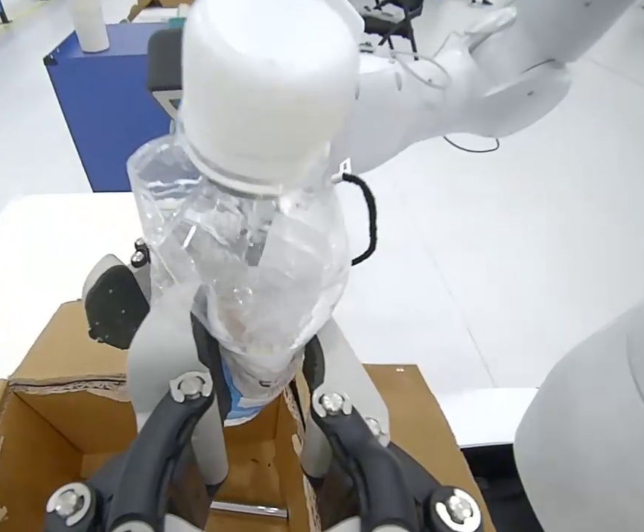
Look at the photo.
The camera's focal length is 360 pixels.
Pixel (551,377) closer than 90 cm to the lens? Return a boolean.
True
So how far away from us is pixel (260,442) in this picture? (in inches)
It's 14.8 in away.
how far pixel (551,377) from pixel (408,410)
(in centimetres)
About 16.1 cm apart.
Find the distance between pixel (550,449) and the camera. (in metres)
It's 0.330 m away.
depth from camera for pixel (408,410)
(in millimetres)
Roughly 285 mm.
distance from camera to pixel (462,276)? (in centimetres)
Maybe 163.1 cm.
